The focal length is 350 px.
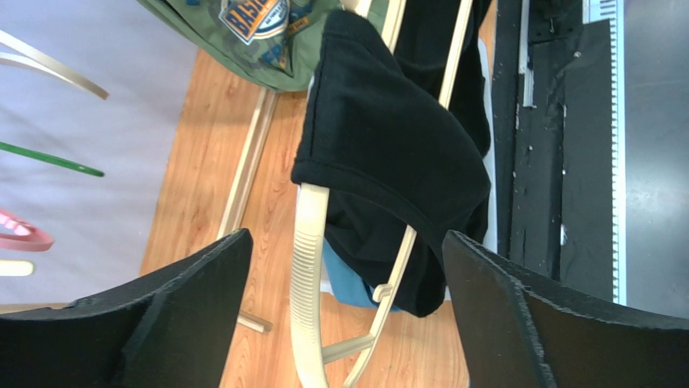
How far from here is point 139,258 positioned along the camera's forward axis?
30.54 inches

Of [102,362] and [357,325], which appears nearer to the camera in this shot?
[102,362]

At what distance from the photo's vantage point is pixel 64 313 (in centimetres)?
6.3

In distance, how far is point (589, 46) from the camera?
49.4 centimetres

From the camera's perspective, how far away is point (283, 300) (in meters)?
0.604

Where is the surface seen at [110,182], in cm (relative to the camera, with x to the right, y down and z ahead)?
(-49.2, -3.0, 71.4)

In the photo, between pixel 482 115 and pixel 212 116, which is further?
pixel 212 116

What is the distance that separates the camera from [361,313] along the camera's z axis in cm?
54.0

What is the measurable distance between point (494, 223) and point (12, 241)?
1.378ft

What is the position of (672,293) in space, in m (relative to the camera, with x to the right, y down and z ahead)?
(0.365, 0.109, 0.392)

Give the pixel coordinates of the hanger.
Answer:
(309,267)

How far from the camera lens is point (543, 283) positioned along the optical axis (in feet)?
0.297

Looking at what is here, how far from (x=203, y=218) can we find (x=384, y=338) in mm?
449

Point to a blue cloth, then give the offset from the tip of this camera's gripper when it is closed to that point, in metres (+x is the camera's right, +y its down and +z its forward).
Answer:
(347, 279), offset (-0.002, 0.080, 0.274)

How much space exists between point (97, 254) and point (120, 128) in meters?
0.262

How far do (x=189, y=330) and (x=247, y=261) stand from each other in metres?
0.054

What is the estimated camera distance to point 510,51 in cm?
54.7

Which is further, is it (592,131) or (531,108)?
(531,108)

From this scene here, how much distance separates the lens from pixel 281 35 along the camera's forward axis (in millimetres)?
592
